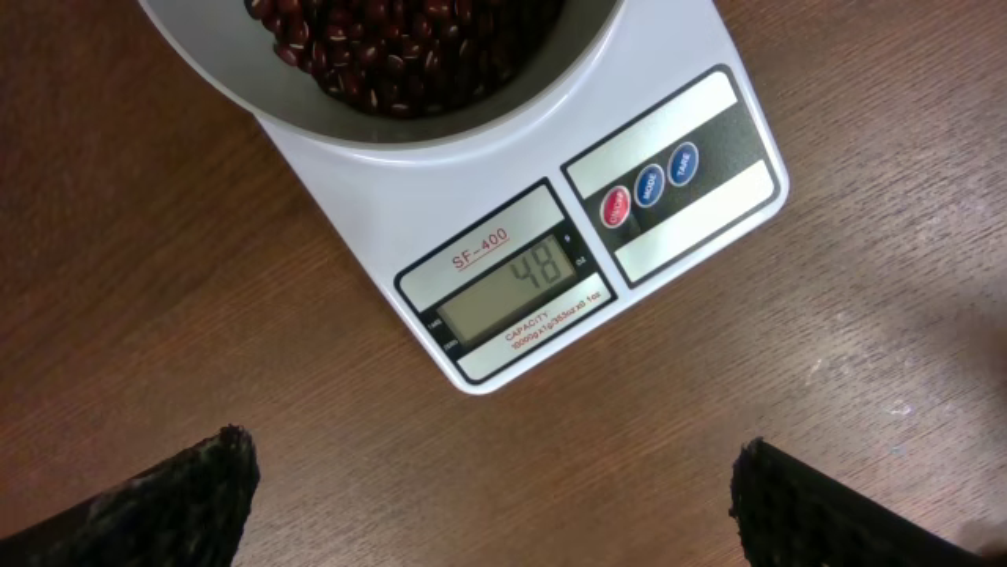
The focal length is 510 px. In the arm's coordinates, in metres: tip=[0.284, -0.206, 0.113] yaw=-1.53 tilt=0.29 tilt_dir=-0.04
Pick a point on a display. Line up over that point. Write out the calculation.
Display: at (520, 296)
Where the gripper would land: (496, 326)
Error right in the picture ≈ 0.008 m
Error up in the picture ≈ 0.012 m
Picture right, in the arm's axes = (cos(yaw), sin(yaw)) = (cos(-1.53), sin(-1.53)) = (0.041, -0.999)
Picture up, in the arm's axes = (-sin(yaw), cos(yaw)) = (0.999, 0.041)
Move = error right · picture right + error up · picture up = 0.008 · (0.041, -0.999) + 0.012 · (0.999, 0.041) = (0.012, -0.008) m
Goal = tip + move = (0.284, -0.206) + (0.012, -0.008) = (0.296, -0.214) m
Distance to move = √(0.012² + (-0.008)²) = 0.014 m
Lined up already (within 0.02 m)? 0.014 < 0.02, so yes
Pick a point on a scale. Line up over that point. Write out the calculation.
Scale: at (693, 237)
Where the gripper would land: (496, 326)
Error right in the picture ≈ 0.075 m
Error up in the picture ≈ 0.035 m
Picture right, in the arm's axes = (cos(yaw), sin(yaw)) = (cos(-1.53), sin(-1.53)) = (0.041, -0.999)
Picture up, in the arm's axes = (-sin(yaw), cos(yaw)) = (0.999, 0.041)
Move = error right · picture right + error up · picture up = 0.075 · (0.041, -0.999) + 0.035 · (0.999, 0.041) = (0.038, -0.073) m
Goal = tip + move = (0.284, -0.206) + (0.038, -0.073) = (0.322, -0.279) m
Distance to move = √(0.038² + (-0.073)²) = 0.082 m
Lined up already (within 0.02 m)? 0.082 ≥ 0.02, so no
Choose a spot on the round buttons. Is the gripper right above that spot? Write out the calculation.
Round buttons: at (649, 177)
Where the gripper would land: (496, 326)
Error right in the picture ≈ 0.055 m
Error up in the picture ≈ 0.058 m
Picture right, in the arm's axes = (cos(yaw), sin(yaw)) = (cos(-1.53), sin(-1.53)) = (0.041, -0.999)
Picture up, in the arm's axes = (-sin(yaw), cos(yaw)) = (0.999, 0.041)
Move = error right · picture right + error up · picture up = 0.055 · (0.041, -0.999) + 0.058 · (0.999, 0.041) = (0.060, -0.053) m
Goal = tip + move = (0.284, -0.206) + (0.060, -0.053) = (0.344, -0.259) m
Distance to move = √(0.060² + (-0.053)²) = 0.080 m
Lined up (within 0.02 m)? 0.080 ≥ 0.02, so no
